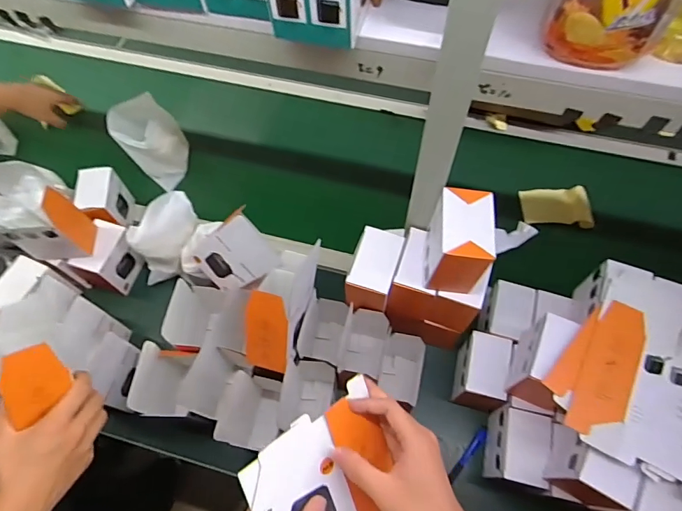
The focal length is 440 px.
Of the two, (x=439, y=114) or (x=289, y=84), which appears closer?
(x=439, y=114)

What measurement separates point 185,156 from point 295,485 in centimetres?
78.0

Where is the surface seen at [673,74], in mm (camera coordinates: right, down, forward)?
(322, -176, 428)

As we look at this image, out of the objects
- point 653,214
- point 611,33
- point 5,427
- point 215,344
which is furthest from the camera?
point 653,214

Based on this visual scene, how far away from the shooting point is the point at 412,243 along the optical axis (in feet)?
2.151

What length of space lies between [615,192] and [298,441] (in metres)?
1.098

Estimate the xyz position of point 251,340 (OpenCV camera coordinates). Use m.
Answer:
(-0.123, 0.117, 0.610)

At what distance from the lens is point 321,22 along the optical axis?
43.1 cm

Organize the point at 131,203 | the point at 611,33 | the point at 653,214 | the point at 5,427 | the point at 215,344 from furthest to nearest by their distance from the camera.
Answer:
the point at 653,214
the point at 131,203
the point at 215,344
the point at 5,427
the point at 611,33

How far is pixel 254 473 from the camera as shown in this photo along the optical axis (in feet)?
1.266

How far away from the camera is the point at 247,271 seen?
2.310ft

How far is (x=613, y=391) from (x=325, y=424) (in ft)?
1.121

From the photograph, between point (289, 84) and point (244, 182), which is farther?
point (244, 182)

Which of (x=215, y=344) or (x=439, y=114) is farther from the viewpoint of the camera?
(x=215, y=344)

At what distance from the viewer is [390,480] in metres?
0.400

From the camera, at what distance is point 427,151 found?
52.2 centimetres

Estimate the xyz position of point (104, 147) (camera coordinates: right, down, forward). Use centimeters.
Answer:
(-58.7, -26.8, 109.6)

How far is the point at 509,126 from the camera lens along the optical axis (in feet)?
3.378

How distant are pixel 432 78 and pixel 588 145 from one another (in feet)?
2.704

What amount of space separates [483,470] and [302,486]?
1.371 ft

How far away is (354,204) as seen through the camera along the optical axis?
108.7cm

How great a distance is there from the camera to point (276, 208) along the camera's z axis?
1200 millimetres

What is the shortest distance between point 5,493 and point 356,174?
850mm
